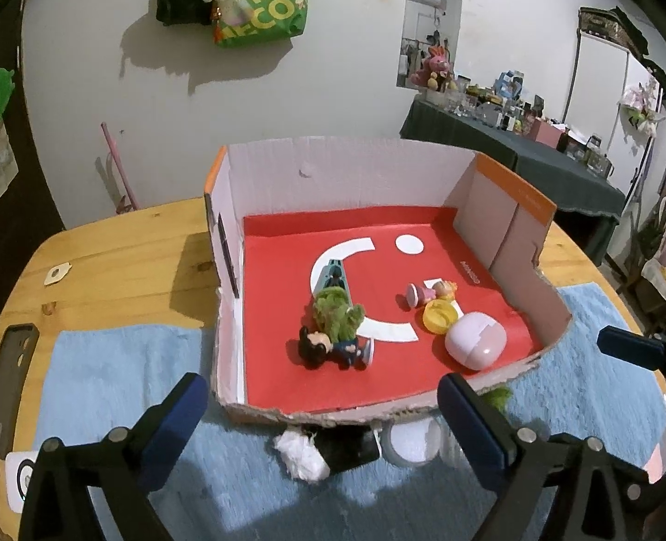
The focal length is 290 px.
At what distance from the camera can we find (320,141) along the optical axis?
25.8cm

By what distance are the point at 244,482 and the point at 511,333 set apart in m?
0.243

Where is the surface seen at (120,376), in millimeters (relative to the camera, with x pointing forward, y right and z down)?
(169, -170, 82)

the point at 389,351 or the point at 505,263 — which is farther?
the point at 505,263

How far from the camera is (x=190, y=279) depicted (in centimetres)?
26.4

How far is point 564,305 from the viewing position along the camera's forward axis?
0.188 m

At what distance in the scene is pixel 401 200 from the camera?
12.44 inches

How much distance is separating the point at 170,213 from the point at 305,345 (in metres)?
0.305

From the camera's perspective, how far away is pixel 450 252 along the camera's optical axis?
308 mm

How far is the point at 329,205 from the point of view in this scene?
303mm

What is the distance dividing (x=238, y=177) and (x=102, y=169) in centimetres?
121.0

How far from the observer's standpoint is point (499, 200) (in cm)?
26.5

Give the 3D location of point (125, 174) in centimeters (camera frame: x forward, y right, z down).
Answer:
(98.4, -92.5, -45.6)

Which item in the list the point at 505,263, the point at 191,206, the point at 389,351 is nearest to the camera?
the point at 389,351

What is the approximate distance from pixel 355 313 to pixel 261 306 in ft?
0.275

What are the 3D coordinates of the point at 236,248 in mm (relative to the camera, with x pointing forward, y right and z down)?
(265, -93, -22)

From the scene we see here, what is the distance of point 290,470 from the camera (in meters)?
0.136

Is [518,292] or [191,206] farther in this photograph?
[191,206]

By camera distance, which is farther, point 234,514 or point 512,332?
point 512,332

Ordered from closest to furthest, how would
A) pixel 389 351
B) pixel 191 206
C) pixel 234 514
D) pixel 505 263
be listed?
pixel 234 514
pixel 389 351
pixel 505 263
pixel 191 206

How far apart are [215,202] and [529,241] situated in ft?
0.903

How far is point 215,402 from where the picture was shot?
171 millimetres

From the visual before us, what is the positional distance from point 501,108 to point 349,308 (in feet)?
4.250
